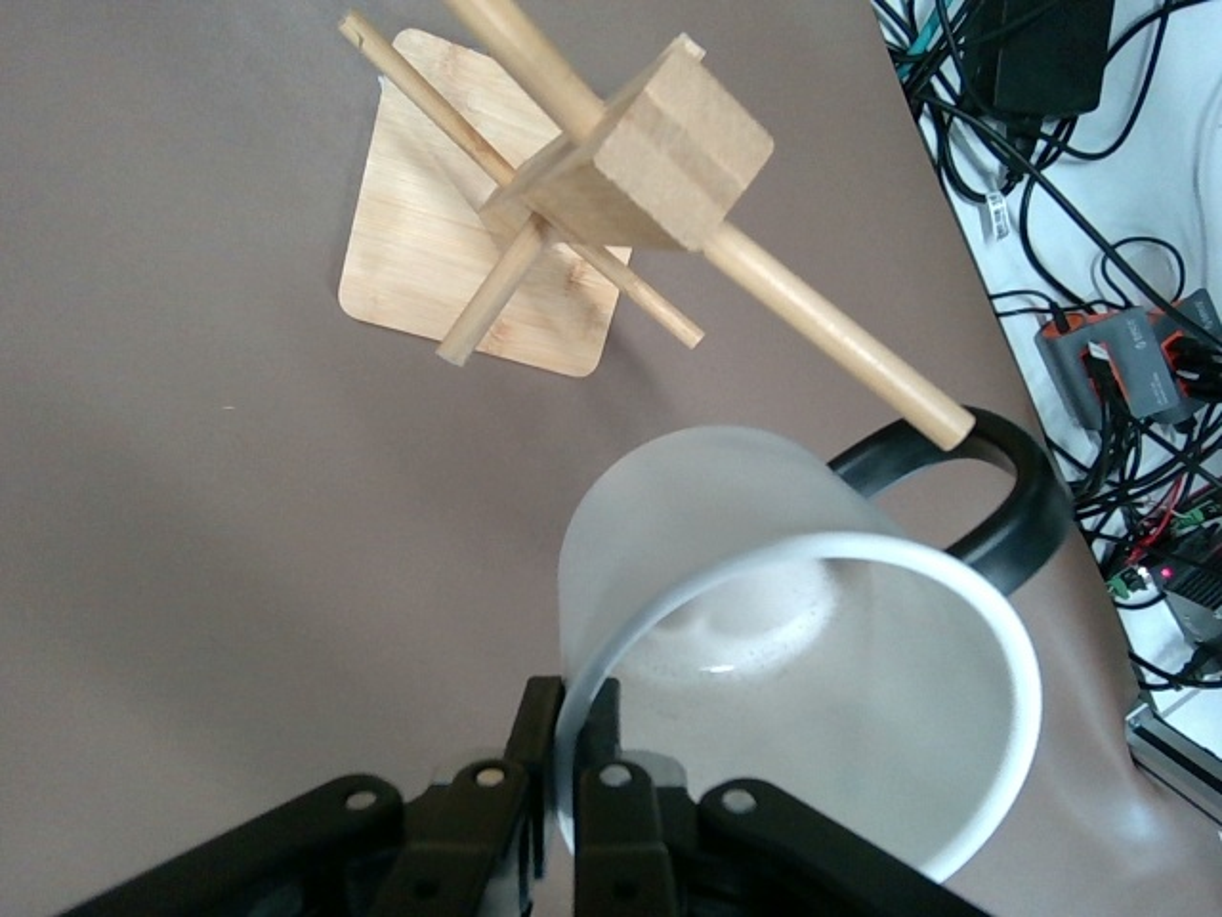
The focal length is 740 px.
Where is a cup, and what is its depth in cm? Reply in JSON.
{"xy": [791, 644], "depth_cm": 21.2}
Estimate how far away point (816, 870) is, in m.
0.094
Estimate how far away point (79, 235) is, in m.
0.397
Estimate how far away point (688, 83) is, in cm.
12.7
